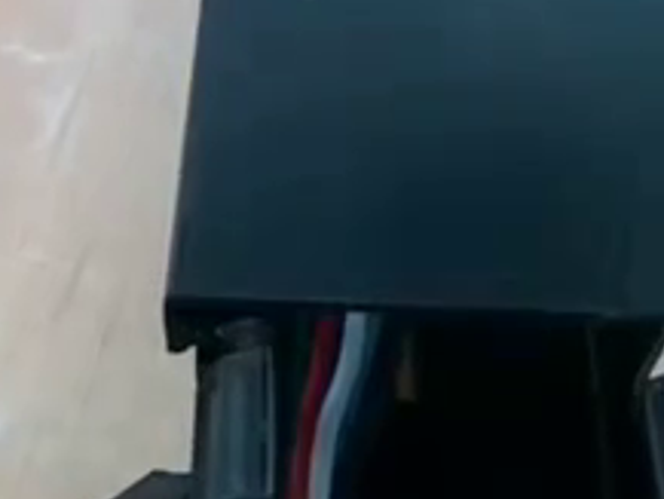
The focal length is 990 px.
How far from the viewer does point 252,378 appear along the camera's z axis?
8.1cm

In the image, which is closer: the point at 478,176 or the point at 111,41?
the point at 478,176

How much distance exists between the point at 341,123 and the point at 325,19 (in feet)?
0.045

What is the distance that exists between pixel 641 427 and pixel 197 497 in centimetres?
4.1

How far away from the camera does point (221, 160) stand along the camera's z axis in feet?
0.289

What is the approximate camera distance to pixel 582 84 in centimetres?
9.3

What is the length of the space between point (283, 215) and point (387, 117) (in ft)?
0.046

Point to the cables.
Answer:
(322, 408)

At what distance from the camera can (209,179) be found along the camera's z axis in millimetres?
87

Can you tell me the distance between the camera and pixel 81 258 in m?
0.133

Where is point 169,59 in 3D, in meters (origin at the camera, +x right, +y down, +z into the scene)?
(-0.024, -0.028, 0.154)

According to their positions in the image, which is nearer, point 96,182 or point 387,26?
point 387,26

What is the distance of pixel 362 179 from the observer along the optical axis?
8.6 centimetres

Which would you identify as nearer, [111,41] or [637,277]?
[637,277]

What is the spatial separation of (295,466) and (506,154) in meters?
0.033

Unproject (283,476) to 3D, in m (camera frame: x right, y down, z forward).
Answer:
(-0.004, 0.019, 0.082)

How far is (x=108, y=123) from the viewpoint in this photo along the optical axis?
0.146 m

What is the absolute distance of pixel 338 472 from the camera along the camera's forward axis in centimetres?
8.4
